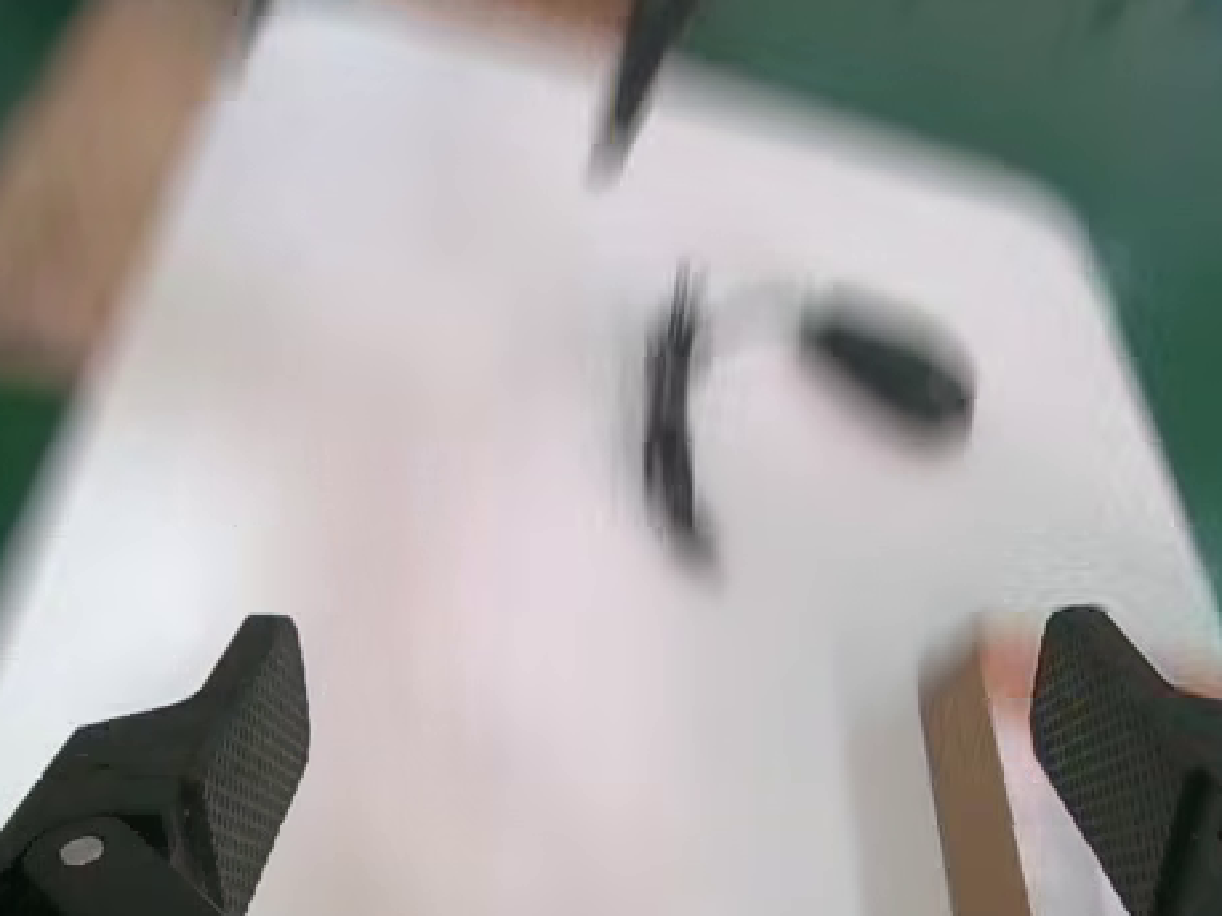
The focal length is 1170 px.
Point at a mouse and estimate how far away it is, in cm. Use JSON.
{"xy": [885, 355], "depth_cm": 58.8}
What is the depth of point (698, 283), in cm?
56.3
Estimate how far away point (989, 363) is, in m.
0.618
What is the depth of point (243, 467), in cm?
40.9
